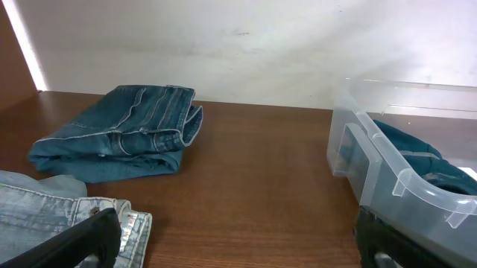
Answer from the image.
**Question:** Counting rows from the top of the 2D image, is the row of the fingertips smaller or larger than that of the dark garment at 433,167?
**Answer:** The row number is larger for the fingertips.

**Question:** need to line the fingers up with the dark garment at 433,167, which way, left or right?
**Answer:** Right for the dark garment at 433,167.

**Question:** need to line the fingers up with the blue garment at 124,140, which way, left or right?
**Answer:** Left for the blue garment at 124,140.

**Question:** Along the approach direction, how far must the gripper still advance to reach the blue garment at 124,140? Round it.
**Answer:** 24cm.

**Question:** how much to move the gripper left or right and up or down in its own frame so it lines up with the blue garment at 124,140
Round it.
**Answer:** It's 16cm to the left and 9cm down.

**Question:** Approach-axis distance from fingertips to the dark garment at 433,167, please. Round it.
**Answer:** The dark garment at 433,167 is 19cm ahead.

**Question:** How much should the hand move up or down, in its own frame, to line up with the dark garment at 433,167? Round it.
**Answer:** It's 10cm down in the gripper's frame.

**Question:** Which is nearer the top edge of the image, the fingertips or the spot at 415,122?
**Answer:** The spot at 415,122 is closer to the top edge than the fingertips.

